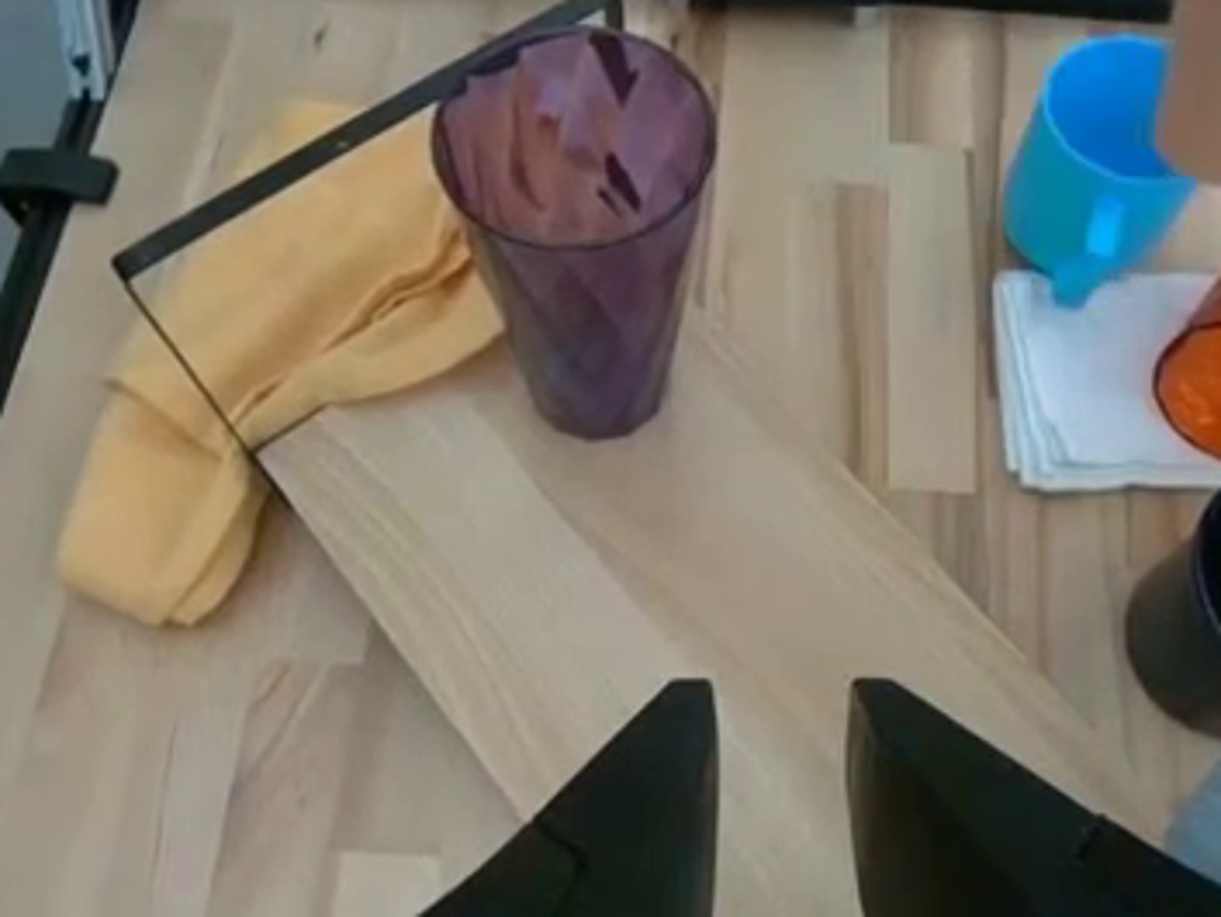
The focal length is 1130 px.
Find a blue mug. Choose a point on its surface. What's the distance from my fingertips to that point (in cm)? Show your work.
Where the fingertips would meet: pixel (798, 721), depth ≈ 10.9 cm
Blue mug: pixel (1094, 188), depth ≈ 50.6 cm
Forward = object depth − fingertip depth = 50.6 − 10.9 = 39.7 cm
Right of the fingertips ≈ 17.3 cm
Down from the fingertips ≈ -17.3 cm
Total distance = √(forward² + right² + down²) = √(39.7² + 17.3² + (-17.3)²) = 46.6 cm
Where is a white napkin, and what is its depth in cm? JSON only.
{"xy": [1094, 441], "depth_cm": 53.7}
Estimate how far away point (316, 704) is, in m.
0.488
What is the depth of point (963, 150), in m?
0.611
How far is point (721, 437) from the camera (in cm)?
49.6
